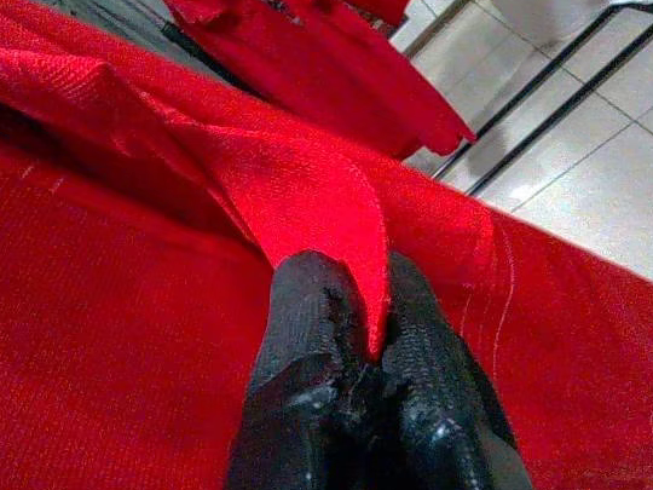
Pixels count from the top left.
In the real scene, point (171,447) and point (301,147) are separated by 6 centimeters, point to point.
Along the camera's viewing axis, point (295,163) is 10 centimeters out.
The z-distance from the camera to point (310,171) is 9 centimeters.
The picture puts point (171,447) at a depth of 9 centimeters.
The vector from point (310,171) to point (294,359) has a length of 4 centimeters.
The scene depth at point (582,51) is 97 centimeters.
